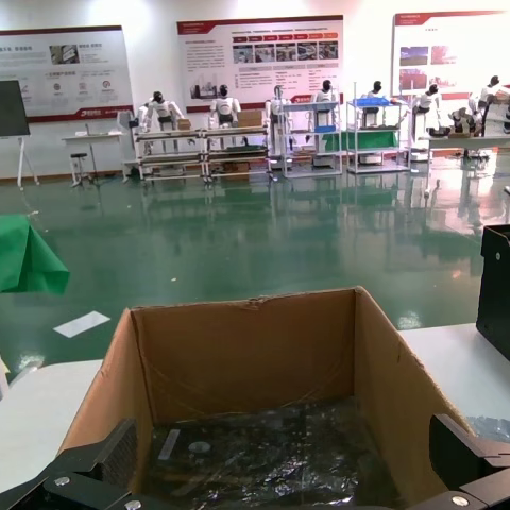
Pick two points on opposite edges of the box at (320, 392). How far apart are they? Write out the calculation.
Actual span ≈ 24.7 cm
Edge pixels: (92, 383), (446, 398)
Span in the image = √((446 − 92)² + (398 − 383)²) = 354 px
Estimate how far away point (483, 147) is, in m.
4.277
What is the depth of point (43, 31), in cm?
609.5
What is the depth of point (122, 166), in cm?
653.3
